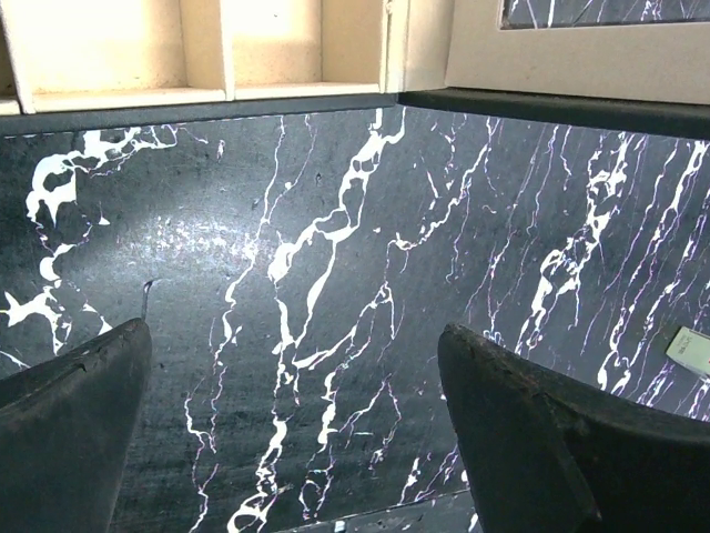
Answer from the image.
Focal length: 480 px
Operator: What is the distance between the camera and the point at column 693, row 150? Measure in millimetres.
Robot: approximately 415 millimetres
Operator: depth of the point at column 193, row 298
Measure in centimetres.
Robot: approximately 21.6 centimetres
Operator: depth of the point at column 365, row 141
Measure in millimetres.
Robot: approximately 239 millimetres
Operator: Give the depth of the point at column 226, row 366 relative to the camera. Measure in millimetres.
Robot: approximately 240 millimetres
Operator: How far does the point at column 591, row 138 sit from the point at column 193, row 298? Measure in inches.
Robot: approximately 11.0 inches
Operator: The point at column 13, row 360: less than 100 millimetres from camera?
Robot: nope
